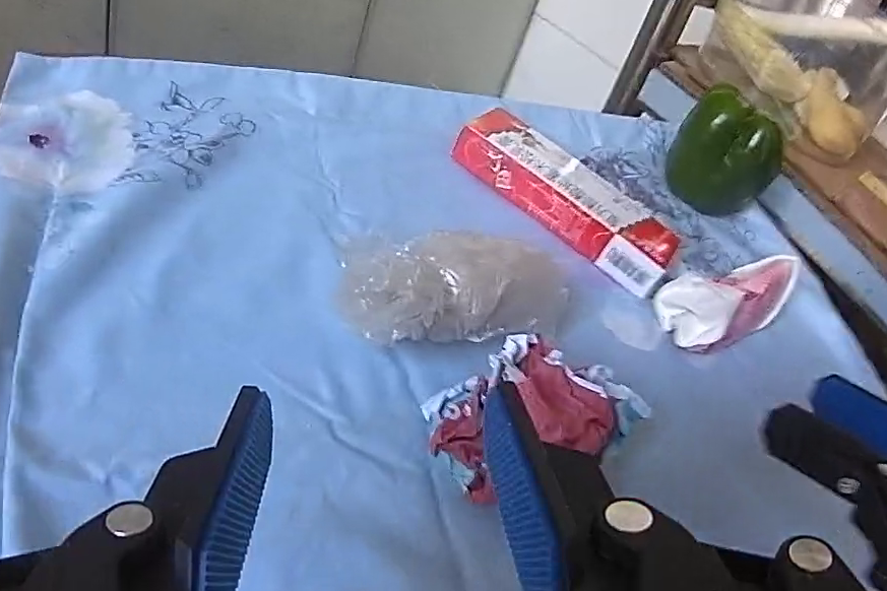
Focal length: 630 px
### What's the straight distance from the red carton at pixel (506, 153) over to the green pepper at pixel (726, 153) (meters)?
0.163 m

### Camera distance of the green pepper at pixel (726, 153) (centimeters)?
36.9 cm

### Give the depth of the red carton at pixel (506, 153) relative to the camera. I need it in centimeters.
34.0 cm

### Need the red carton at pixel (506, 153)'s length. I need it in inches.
5.4 in

